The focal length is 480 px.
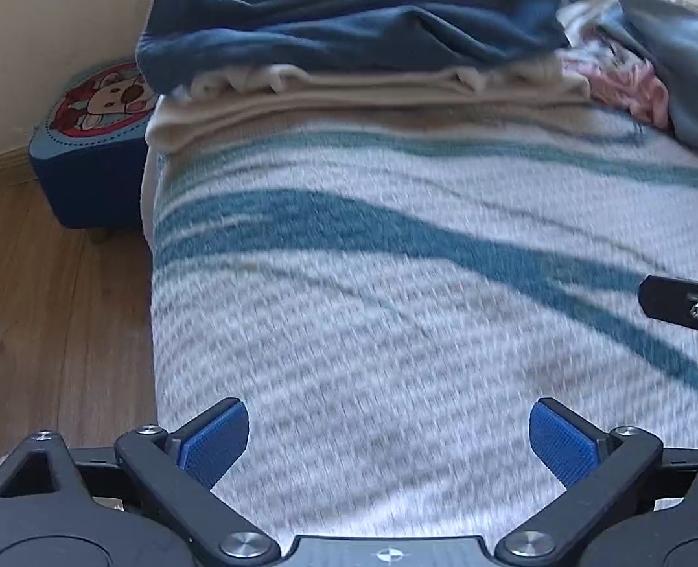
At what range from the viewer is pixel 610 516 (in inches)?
2.54

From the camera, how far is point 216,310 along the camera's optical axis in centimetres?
23.8

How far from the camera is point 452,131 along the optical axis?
312mm

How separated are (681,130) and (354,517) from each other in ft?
1.282

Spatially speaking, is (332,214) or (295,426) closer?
(295,426)

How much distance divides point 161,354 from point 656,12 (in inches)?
18.79

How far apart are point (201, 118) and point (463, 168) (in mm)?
175

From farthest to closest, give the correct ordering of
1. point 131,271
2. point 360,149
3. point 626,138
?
point 131,271 → point 626,138 → point 360,149

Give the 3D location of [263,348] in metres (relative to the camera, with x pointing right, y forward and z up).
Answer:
(-0.040, 0.220, -0.030)

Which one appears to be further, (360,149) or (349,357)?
(360,149)

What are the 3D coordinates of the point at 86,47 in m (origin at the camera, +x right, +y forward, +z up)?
(-0.459, 0.673, 0.403)

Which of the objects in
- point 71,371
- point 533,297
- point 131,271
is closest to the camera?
point 533,297

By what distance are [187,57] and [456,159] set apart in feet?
0.634

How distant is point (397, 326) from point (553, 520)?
157 millimetres

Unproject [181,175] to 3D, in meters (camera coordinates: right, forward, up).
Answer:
(-0.110, 0.300, 0.071)

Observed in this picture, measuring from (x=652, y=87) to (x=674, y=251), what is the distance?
0.546ft

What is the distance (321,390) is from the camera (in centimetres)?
20.5

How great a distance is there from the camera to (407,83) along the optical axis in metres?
0.321

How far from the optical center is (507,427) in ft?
0.643

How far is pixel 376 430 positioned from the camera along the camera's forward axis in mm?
193

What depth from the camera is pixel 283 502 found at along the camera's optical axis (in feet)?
0.599

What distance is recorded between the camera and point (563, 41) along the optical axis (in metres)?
0.312

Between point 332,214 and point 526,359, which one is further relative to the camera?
point 332,214
